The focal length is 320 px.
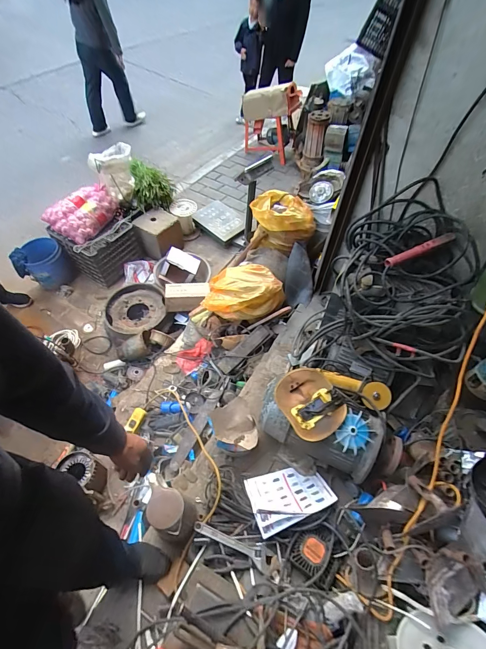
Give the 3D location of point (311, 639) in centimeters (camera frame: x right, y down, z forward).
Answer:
(19.0, 87.3, 89.0)

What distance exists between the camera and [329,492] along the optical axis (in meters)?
1.170

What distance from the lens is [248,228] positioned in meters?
2.552

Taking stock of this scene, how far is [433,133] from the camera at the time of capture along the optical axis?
3.632 ft

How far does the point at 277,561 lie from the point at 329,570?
17.0cm

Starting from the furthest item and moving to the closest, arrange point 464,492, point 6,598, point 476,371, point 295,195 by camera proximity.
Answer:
1. point 295,195
2. point 476,371
3. point 464,492
4. point 6,598

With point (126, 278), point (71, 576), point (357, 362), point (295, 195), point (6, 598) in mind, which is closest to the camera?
point (6, 598)

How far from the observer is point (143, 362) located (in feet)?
6.486

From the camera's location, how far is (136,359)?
197.7 centimetres

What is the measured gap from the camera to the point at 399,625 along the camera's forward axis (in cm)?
91.1

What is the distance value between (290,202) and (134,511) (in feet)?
5.639

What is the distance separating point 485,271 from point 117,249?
2235 millimetres

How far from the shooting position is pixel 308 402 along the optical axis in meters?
1.179

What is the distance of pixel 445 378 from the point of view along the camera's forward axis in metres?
1.461

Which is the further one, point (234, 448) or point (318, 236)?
point (318, 236)

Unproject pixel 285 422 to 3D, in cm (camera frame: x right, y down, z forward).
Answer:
(15.7, 35.9, 118.5)

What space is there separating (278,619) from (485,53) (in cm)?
168.9

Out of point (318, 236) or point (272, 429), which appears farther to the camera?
point (318, 236)

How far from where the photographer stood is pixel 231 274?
5.869ft

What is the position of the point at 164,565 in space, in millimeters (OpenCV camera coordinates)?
(-270, 821, 1098)

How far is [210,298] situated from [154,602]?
1.243 meters

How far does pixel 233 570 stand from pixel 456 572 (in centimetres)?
68.6
